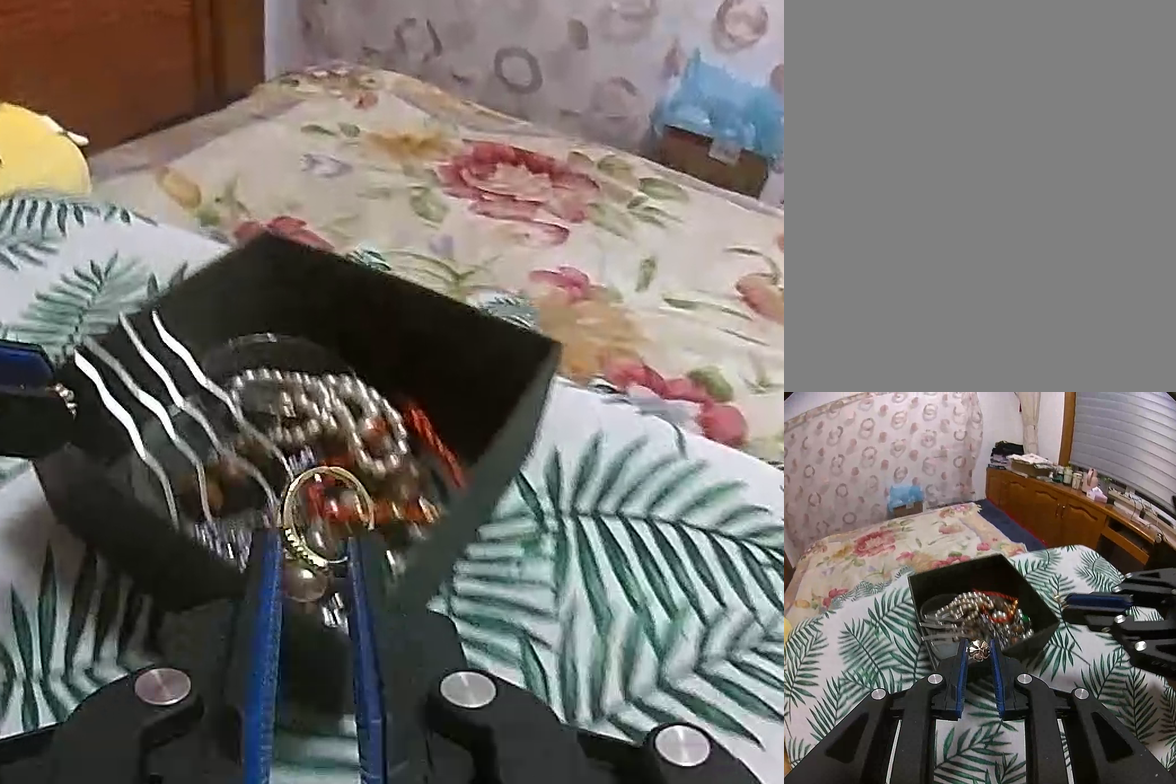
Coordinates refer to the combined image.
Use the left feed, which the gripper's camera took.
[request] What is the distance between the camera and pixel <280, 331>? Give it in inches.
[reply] 11.2 in
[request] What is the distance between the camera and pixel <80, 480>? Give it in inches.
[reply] 7.2 in
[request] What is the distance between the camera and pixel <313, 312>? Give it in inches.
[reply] 10.7 in
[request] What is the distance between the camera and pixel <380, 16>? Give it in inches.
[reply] 77.0 in
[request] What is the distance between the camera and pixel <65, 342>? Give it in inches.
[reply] 11.7 in
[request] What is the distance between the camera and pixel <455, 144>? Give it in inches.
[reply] 47.3 in
